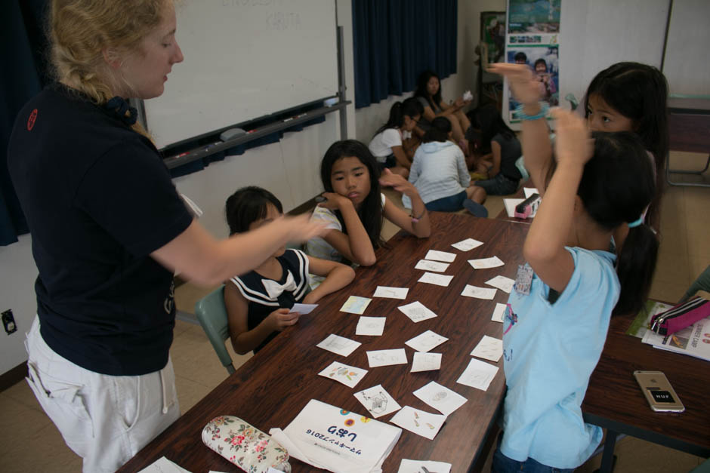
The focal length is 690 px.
Distance of the chair backrest at (215, 324) from the lens?
(1) 1.90 m
(2) 0.73 m
(3) 0.45 m
(4) 1.17 m
1

What's the z-distance of the navy blue t-shirt at (96, 231) from the camera?
(1) 2.65 m
(2) 1.22 m
2

The white paper card at (440, 397) is how far from the navy blue t-shirt at (96, 231)?
(1) 0.81 m
(2) 0.44 m
(3) 0.23 m
(4) 1.51 m
1

What's the distance to point (240, 317) from the camera position?
(1) 0.99 m
(2) 1.95 m
2

If you measured straight from the chair backrest at (215, 324) to the smartphone on table at (659, 391) with a ruler, what would you get?
(1) 1.14 m
(2) 1.91 m
1

How far into the scene is the white paper card at (440, 397), counting from the camera?
(1) 6.17 m
(2) 3.08 m
(3) 0.76 m
(4) 1.53 m
4

Tell me how far it is between point (199, 241) and point (240, 317).
(1) 0.31 m
(2) 1.21 m
(3) 0.77 m
(4) 0.49 m
3

Work out which of the smartphone on table at (659, 391) and point (199, 241) is closer to the camera.
(1) the smartphone on table at (659, 391)
(2) point (199, 241)
2

